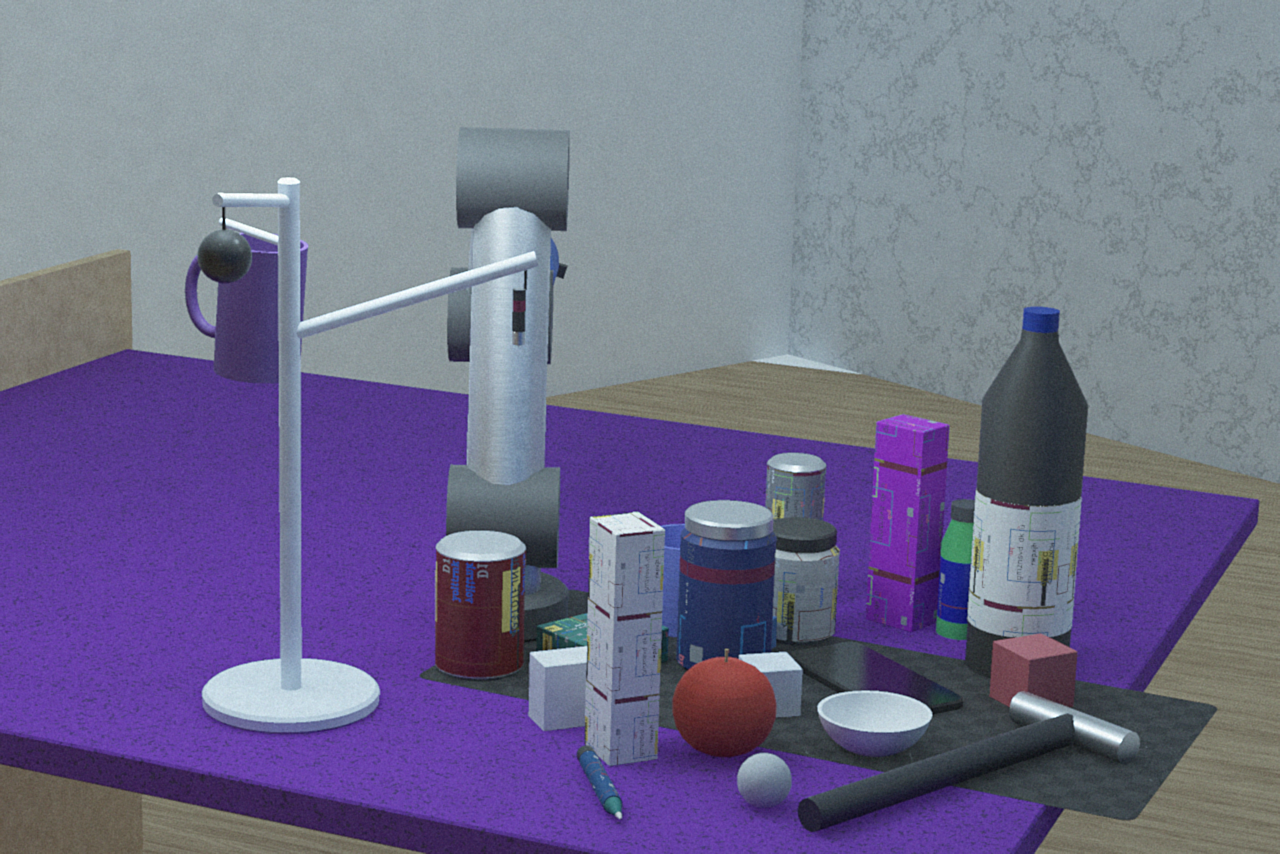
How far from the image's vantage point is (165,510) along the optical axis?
2.537 metres

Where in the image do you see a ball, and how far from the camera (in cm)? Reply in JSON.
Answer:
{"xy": [224, 256], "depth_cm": 183.2}

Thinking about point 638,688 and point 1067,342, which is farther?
point 1067,342

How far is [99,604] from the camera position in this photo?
224.8cm

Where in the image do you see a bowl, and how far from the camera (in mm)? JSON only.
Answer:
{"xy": [874, 721], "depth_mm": 1996}

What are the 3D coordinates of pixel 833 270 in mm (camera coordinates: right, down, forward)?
(524, -424, 6828)

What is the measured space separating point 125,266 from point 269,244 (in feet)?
4.020

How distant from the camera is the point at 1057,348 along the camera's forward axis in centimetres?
208.2

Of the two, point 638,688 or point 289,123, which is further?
point 289,123

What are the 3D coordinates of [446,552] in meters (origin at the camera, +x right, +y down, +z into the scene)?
(-0.159, 0.103, 2.069)

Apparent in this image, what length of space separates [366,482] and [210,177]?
3120 mm

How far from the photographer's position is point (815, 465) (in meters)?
2.269

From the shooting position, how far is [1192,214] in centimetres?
592.0

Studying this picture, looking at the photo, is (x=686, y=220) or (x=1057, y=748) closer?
(x=1057, y=748)

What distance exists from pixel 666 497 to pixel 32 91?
3073 mm

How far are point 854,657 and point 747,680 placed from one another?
25.3 centimetres

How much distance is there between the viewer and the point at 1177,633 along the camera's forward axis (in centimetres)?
231.5

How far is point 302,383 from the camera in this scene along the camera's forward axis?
307.7 centimetres

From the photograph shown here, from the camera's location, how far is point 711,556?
2077 mm
